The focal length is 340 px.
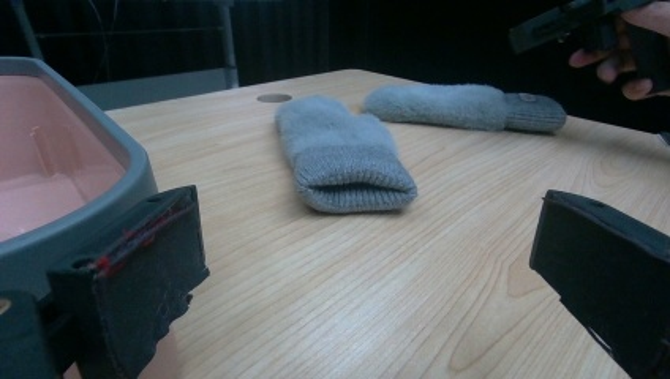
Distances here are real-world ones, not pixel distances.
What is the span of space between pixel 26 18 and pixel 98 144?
1.26 meters

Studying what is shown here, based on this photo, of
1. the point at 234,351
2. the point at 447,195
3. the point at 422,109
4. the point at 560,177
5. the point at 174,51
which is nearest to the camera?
the point at 234,351

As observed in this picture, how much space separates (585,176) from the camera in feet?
0.98

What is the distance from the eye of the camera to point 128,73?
125.4 centimetres

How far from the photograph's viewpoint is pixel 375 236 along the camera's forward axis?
218mm

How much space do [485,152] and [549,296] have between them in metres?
0.19

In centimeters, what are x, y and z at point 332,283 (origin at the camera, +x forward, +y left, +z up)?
(18.2, 0.1, -5.0)

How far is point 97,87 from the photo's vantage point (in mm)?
1218

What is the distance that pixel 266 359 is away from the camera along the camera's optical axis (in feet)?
0.47

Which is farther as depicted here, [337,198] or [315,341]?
[337,198]

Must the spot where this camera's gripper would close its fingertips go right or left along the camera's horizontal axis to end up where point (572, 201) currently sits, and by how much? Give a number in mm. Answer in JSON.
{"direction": "right", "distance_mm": 46}

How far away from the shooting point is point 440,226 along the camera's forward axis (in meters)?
0.23

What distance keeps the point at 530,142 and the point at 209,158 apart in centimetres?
32.9

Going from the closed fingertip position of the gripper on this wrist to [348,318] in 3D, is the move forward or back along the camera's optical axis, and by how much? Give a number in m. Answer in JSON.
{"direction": "forward", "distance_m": 0.049}

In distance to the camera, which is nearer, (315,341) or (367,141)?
(315,341)

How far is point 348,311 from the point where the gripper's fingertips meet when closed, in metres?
0.07

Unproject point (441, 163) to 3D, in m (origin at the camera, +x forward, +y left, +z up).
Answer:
(0.315, -0.098, 0.024)

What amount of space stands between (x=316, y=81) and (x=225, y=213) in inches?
16.08

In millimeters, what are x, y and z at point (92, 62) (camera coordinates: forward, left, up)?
(1160, 828, 435)

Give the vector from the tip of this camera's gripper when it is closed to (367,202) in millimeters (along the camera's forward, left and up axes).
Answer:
(119, -12, -1)

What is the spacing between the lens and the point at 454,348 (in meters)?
0.15

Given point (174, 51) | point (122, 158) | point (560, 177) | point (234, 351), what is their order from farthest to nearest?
1. point (174, 51)
2. point (560, 177)
3. point (234, 351)
4. point (122, 158)

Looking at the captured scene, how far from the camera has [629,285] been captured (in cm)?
6.5

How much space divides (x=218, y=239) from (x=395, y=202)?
4.60 inches

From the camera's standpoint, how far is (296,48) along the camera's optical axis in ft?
4.90

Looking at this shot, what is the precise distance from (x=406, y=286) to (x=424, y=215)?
0.07 m

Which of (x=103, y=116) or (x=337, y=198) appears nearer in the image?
(x=103, y=116)
